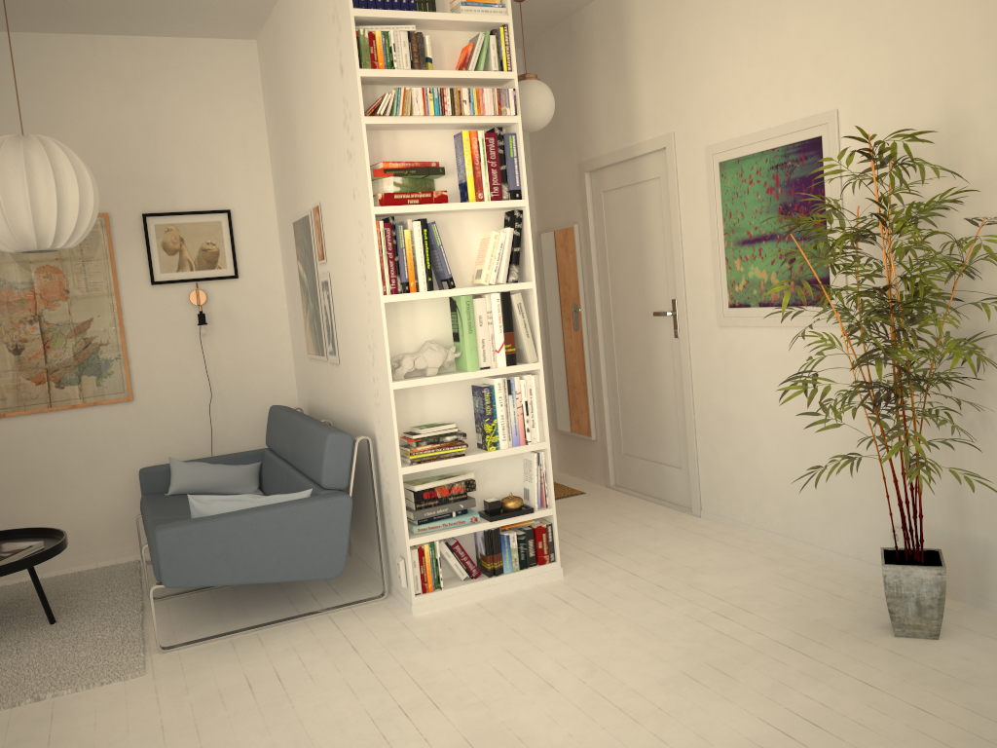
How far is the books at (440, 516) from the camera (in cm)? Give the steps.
Edges: (407, 518), (467, 513)
True span ≈ 26.6 cm
Span in the image = sqrt((467 - 407)^2 + (518 - 513)^2) = 60 px
Focal length ≈ 860 px
Depth = focal length * true span / span in the image = 860 * 26.6 / 60 = 381.3 cm
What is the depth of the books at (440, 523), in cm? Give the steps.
Edges: (410, 530), (479, 514)
True span ≈ 31.2 cm
Span in the image = sqrt((479 - 410)^2 + (530 - 514)^2) = 71 px
Depth = focal length * true span / span in the image = 860 * 31.2 / 71 = 377.9 cm
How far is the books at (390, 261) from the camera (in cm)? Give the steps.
Edges: (388, 219), (395, 294)
True span ≈ 31.4 cm
Span in the image = sqrt((395 - 388)^2 + (294 - 219)^2) = 75 px
Depth = focal length * true span / span in the image = 860 * 31.4 / 75 = 360.1 cm
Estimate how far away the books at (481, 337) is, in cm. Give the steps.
Edges: (480, 297), (486, 368)
True span ≈ 31.4 cm
Span in the image = sqrt((486 - 480)^2 + (368 - 297)^2) = 71 px
Depth = focal length * true span / span in the image = 860 * 31.4 / 71 = 380.3 cm
